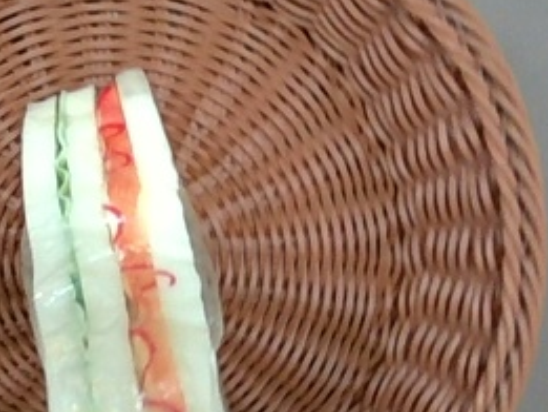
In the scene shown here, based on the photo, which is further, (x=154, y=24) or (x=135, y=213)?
(x=154, y=24)

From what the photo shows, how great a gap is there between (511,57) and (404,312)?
10.8cm

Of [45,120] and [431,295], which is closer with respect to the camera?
[45,120]

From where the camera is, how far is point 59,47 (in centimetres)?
30.1

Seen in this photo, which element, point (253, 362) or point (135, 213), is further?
point (253, 362)

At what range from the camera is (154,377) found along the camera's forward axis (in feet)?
0.704

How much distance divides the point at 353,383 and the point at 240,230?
0.078 metres

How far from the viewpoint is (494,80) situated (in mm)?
280

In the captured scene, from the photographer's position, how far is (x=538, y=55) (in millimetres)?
342

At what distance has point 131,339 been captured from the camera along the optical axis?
0.715 feet

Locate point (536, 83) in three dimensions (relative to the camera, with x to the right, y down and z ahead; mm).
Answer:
(101, -48, 343)

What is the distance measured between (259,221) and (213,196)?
0.020 metres

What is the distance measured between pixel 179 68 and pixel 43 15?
0.180 feet

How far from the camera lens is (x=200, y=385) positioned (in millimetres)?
217

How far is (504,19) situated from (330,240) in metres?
0.111

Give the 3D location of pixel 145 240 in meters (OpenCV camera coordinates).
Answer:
(-0.037, 0.010, 0.232)

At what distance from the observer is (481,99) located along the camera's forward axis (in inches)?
10.93

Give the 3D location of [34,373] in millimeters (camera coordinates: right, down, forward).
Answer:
(-94, 66, 307)

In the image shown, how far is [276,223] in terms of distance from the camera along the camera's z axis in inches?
12.34

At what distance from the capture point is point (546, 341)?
0.354 m
